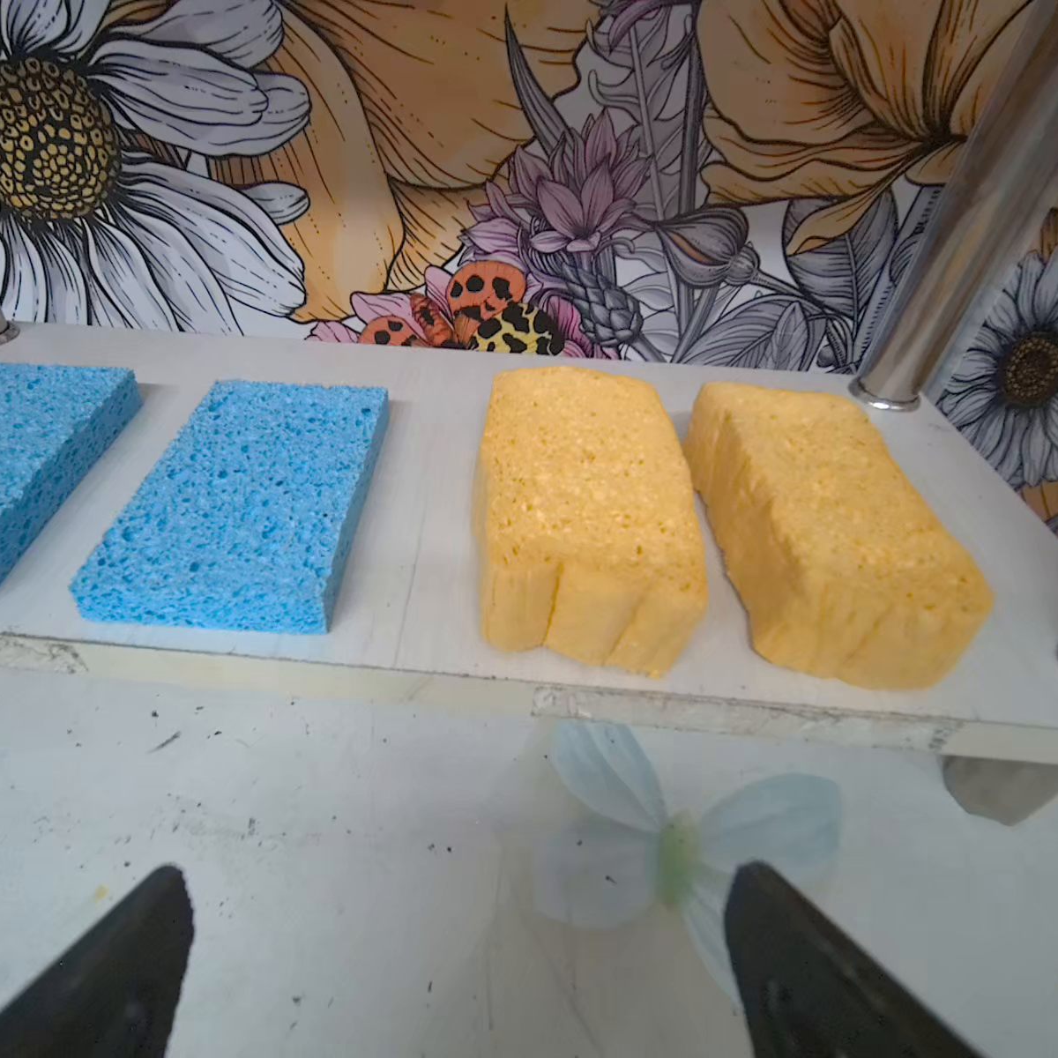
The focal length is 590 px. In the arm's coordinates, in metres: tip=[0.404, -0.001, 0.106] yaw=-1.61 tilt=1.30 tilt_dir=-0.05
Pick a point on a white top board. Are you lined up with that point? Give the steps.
White top board: at (402, 648)
Going straight down, the gripper lands at: (449, 1049)
Gap right in the image ≈ -0.014 m
Gap up in the image ≈ 0.078 m
Image right, in the arm's axes = (cos(yaw), sin(yaw)) = (cos(-1.61), sin(-1.61)) = (-0.039, -0.999)
Image up, in the arm's axes = (-sin(yaw), cos(yaw)) = (0.999, -0.039)
Move = gap right × image right + gap up × image up = -0.014 × (-0.039, -0.999) + 0.078 × (0.999, -0.039) = (0.078, 0.011) m
Target = tip + move = (0.404, -0.001) + (0.078, 0.011) = (0.482, 0.010) m
Distance to move = √(0.078² + 0.011²) = 0.079 m
Lined up (within 0.02 m)? 0.079 ≥ 0.02, so no
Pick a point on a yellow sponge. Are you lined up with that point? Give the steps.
Yellow sponge: at (591, 541)
Going straight down, the gripper lands at: (449, 1049)
Gap right in the image ≈ 0.038 m
Gap up in the image ≈ 0.084 m
Image right, in the arm's axes = (cos(yaw), sin(yaw)) = (cos(-1.61), sin(-1.61)) = (-0.039, -0.999)
Image up, in the arm's axes = (-sin(yaw), cos(yaw)) = (0.999, -0.039)
Move = gap right × image right + gap up × image up = 0.038 × (-0.039, -0.999) + 0.084 × (0.999, -0.039) = (0.082, -0.041) m
Target = tip + move = (0.404, -0.001) + (0.082, -0.041) = (0.486, -0.042) m
Distance to move = √(0.082² + (-0.041)²) = 0.092 m
Lined up (within 0.02 m)? 0.092 ≥ 0.02, so no
